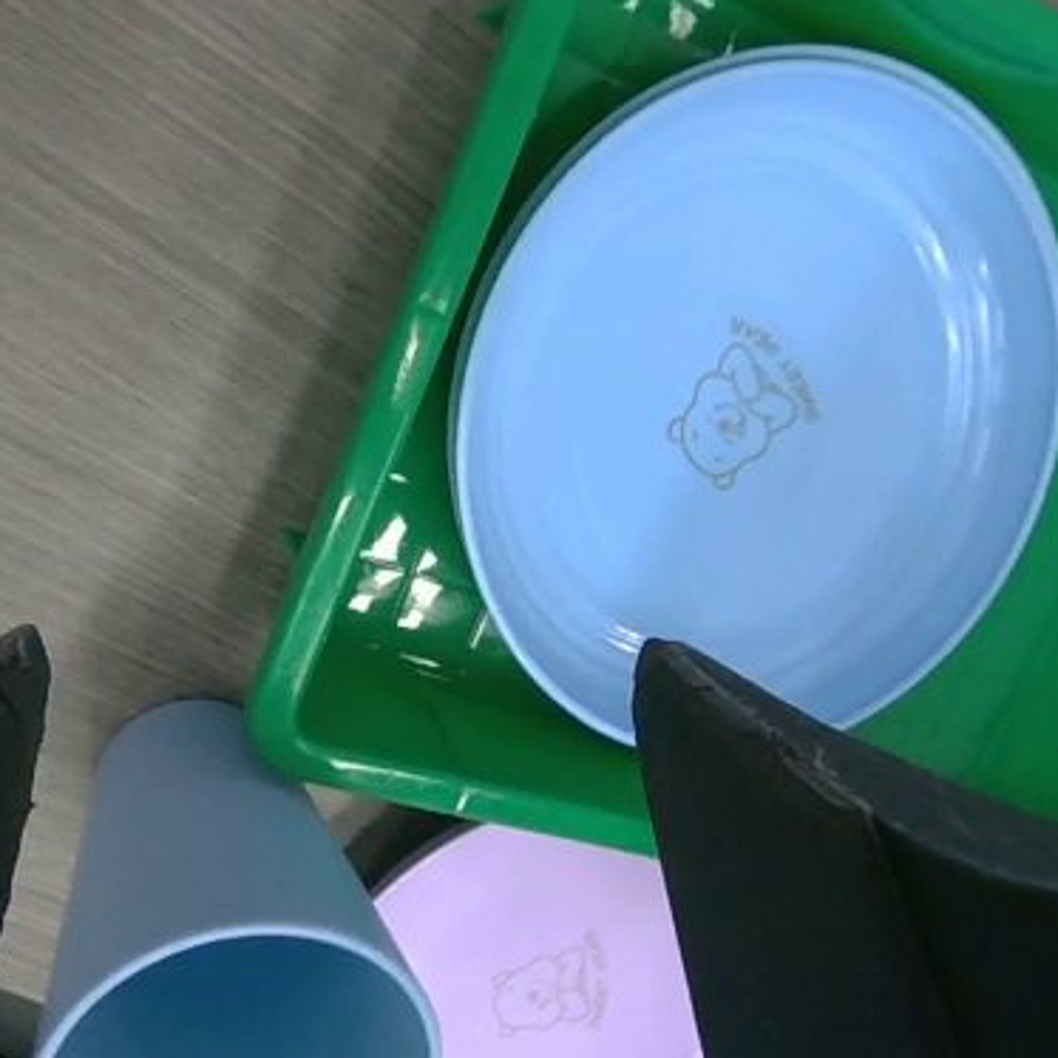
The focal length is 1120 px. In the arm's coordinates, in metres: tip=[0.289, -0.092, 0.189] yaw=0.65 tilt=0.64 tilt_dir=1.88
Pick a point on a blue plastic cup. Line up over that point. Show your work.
Blue plastic cup: at (239, 1028)
Where the gripper would land: (206, 420)
Error right in the picture ≈ -0.005 m (as if seen from straight overhead; perspective puts the point's pixel right of the landing spot)
Error up in the picture ≈ -0.146 m
Picture right, in the arm's axes = (cos(yaw), sin(yaw)) = (cos(0.65), sin(0.65)) = (0.796, 0.605)
Picture up, in the arm's axes = (-sin(yaw), cos(yaw)) = (-0.605, 0.796)
Move = error right × picture right + error up × picture up = -0.005 × (0.796, 0.605) + (-0.146) × (-0.605, 0.796) = (0.084, -0.119) m
Goal = tip + move = (0.289, -0.092) + (0.084, -0.119) = (0.373, -0.211) m
Distance to move = √(0.084² + (-0.119)²) = 0.146 m
Lined up to begin with (within 0.02 m)? 0.146 ≥ 0.02, so no
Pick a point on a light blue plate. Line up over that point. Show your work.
Light blue plate: at (761, 384)
Where the gripper would land: (206, 420)
Error right in the picture ≈ 0.170 m
Error up in the picture ≈ 0.005 m
Picture right, in the arm's axes = (cos(yaw), sin(yaw)) = (cos(0.65), sin(0.65)) = (0.796, 0.605)
Picture up, in the arm's axes = (-sin(yaw), cos(yaw)) = (-0.605, 0.796)
Move = error right × picture right + error up × picture up = 0.170 × (0.796, 0.605) + 0.005 × (-0.605, 0.796) = (0.132, 0.107) m
Goal = tip + move = (0.289, -0.092) + (0.132, 0.107) = (0.421, 0.015) m
Distance to move = √(0.132² + 0.107²) = 0.170 m
Lined up to begin with (within 0.02 m)? 0.170 ≥ 0.02, so no
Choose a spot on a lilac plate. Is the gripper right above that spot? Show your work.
Lilac plate: at (534, 937)
Where the gripper would land: (206, 420)
Error right in the picture ≈ 0.107 m
Error up in the picture ≈ -0.190 m
Picture right, in the arm's axes = (cos(yaw), sin(yaw)) = (cos(0.65), sin(0.65)) = (0.796, 0.605)
Picture up, in the arm's axes = (-sin(yaw), cos(yaw)) = (-0.605, 0.796)
Move = error right × picture right + error up × picture up = 0.107 × (0.796, 0.605) + (-0.190) × (-0.605, 0.796) = (0.200, -0.087) m
Goal = tip + move = (0.289, -0.092) + (0.200, -0.087) = (0.489, -0.179) m
Distance to move = √(0.200² + (-0.087)²) = 0.218 m
Lined up (within 0.02 m)? 0.218 ≥ 0.02, so no
